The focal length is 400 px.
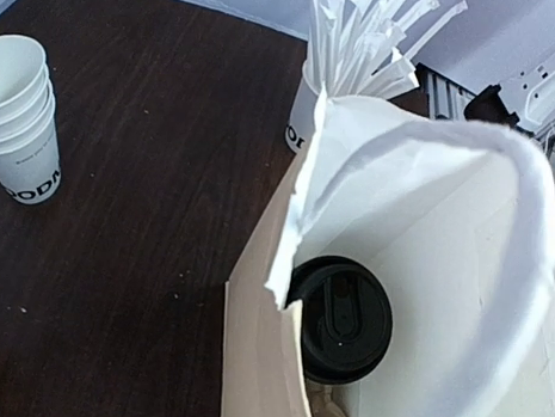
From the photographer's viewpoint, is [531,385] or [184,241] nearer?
[531,385]

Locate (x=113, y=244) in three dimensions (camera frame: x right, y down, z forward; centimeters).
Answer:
(-16.2, 3.3, 37.5)

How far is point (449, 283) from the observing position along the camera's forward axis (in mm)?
228

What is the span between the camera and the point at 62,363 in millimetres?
307

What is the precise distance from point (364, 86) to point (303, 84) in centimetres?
8.3

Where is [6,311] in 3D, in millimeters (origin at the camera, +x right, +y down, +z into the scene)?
(-257, 91, 312)

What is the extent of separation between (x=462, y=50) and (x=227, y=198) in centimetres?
50.2

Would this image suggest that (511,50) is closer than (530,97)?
No

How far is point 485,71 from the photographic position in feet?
2.107

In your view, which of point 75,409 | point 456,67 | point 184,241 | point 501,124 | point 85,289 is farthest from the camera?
point 456,67

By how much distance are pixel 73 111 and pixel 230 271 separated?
272mm

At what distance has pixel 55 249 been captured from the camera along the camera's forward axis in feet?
1.165

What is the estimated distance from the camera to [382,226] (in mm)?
271

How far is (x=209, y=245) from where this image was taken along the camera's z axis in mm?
403

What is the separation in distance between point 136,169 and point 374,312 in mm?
296

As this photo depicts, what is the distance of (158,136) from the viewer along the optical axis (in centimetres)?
44.9

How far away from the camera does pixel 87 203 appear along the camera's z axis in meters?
0.387

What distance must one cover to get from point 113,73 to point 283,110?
0.229m

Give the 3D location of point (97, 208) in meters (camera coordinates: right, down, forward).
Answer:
(-0.186, -0.003, 0.388)

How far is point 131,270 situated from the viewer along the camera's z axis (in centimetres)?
36.8

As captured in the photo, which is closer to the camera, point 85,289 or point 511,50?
point 85,289

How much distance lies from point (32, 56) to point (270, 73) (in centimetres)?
34.3

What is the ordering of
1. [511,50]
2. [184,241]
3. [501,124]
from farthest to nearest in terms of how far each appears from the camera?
[511,50] > [501,124] > [184,241]
